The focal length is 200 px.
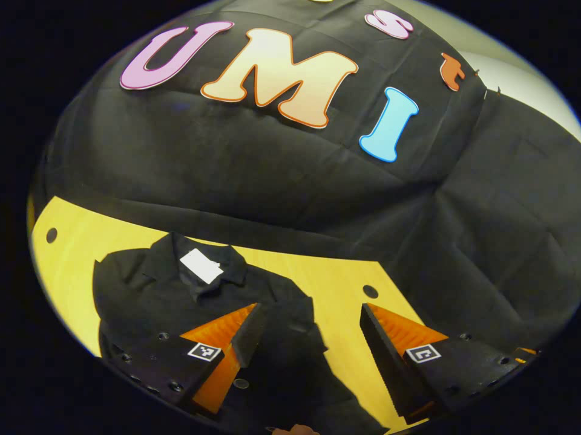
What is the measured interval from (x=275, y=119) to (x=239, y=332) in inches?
18.76

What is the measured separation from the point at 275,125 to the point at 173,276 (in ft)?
1.428

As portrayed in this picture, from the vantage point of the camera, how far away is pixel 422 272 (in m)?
0.620

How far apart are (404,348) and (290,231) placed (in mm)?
595

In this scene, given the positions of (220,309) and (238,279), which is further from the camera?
(238,279)

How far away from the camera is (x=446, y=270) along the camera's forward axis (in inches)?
20.08

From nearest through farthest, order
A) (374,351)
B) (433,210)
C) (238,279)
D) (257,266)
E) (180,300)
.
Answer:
(374,351), (180,300), (238,279), (257,266), (433,210)

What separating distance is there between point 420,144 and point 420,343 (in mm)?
672

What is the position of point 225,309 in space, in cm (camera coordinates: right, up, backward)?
(-11.6, -17.4, -27.8)

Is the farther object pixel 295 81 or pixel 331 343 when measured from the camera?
pixel 295 81

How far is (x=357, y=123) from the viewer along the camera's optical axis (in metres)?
0.447

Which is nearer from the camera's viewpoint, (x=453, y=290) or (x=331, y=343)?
(x=331, y=343)

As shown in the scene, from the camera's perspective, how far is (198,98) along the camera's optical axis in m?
0.333

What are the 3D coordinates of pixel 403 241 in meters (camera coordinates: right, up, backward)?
(0.519, -0.126, -0.764)

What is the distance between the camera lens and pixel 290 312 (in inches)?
12.43

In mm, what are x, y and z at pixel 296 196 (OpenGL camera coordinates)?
(16, 72, -565)

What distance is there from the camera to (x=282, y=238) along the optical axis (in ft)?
2.190

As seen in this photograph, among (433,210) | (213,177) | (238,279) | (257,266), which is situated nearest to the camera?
(238,279)

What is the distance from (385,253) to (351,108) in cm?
72.6

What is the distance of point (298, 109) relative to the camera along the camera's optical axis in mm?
408

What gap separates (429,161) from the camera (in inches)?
20.91

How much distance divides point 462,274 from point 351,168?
2.186 ft

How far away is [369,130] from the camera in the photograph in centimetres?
46.2
